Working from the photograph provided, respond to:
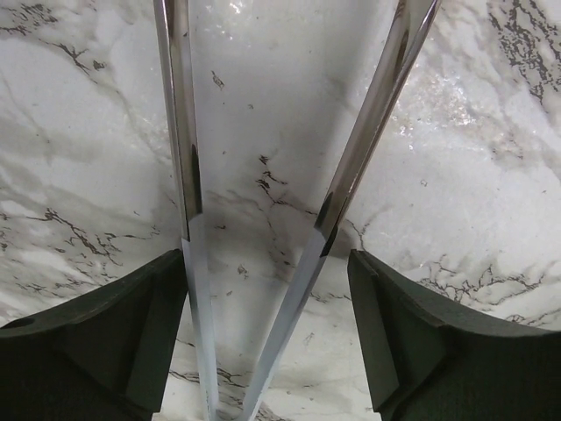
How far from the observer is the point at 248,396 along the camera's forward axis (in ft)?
0.647

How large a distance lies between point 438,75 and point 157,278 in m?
0.122

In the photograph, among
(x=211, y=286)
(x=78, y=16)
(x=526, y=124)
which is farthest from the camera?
(x=211, y=286)

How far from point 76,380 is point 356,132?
0.374 feet

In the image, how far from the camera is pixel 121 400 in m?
0.088

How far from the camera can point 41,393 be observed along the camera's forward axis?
0.201 feet

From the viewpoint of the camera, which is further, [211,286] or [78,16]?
[211,286]

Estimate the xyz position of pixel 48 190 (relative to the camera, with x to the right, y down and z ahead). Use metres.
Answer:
(-0.096, -0.010, 0.138)

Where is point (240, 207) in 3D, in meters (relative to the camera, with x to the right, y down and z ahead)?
(-0.018, -0.003, 0.144)

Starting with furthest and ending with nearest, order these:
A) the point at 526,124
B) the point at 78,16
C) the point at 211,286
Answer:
1. the point at 211,286
2. the point at 526,124
3. the point at 78,16

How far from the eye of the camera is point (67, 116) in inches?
4.95

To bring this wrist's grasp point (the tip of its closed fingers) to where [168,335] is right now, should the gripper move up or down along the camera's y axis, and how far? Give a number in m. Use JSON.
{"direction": "down", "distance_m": 0.025}

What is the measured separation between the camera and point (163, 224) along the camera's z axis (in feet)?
0.481

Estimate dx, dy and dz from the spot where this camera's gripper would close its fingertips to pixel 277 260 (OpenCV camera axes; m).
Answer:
(0.004, 0.002, 0.007)

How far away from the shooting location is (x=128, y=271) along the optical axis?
0.514 feet

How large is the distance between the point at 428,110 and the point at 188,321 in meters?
0.144

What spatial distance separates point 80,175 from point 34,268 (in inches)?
2.16

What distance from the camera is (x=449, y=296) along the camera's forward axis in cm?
16.9

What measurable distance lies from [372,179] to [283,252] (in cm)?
5.0

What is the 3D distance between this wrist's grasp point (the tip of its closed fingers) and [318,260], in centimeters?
2.4

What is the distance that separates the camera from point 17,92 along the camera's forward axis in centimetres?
12.2

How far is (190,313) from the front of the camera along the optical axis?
0.168 m

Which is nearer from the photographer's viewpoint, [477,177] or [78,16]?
[78,16]

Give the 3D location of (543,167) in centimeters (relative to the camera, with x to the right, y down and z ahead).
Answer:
(10.7, -1.9, 14.0)

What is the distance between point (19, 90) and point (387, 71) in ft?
0.432

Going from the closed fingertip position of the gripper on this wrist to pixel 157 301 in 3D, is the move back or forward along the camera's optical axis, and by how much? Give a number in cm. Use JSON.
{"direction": "back", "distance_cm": 3.6}
